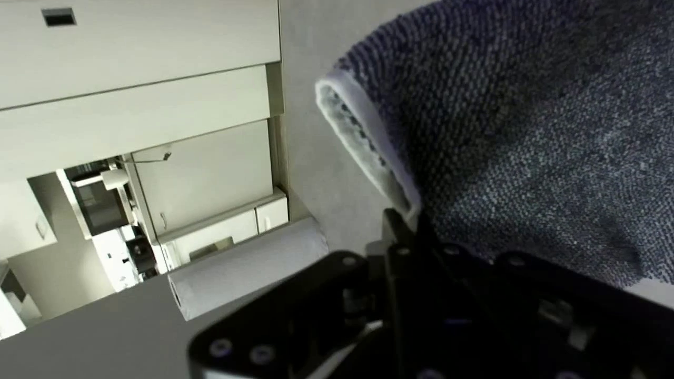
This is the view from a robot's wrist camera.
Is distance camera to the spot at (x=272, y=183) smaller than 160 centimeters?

no

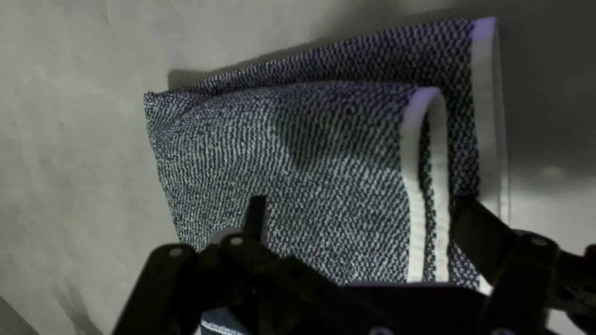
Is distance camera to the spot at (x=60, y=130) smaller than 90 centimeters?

yes

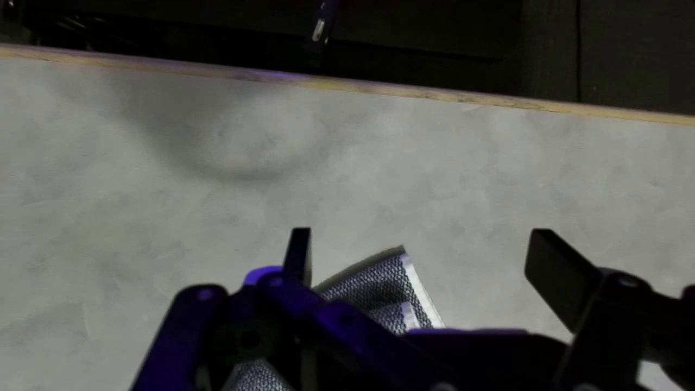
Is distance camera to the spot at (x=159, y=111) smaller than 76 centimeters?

yes

